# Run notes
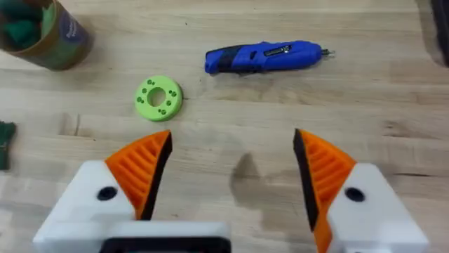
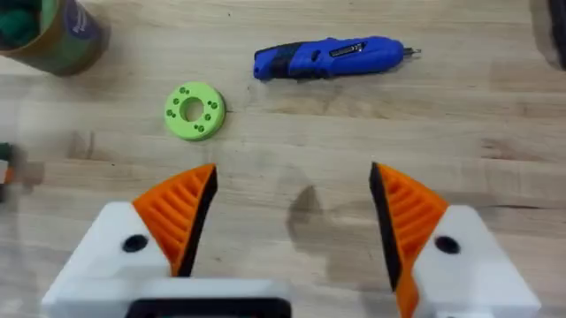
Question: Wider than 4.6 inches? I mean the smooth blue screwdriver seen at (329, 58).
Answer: No

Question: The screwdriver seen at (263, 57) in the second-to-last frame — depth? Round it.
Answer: About 17 inches

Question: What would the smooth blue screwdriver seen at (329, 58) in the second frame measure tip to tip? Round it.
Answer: About 9 inches

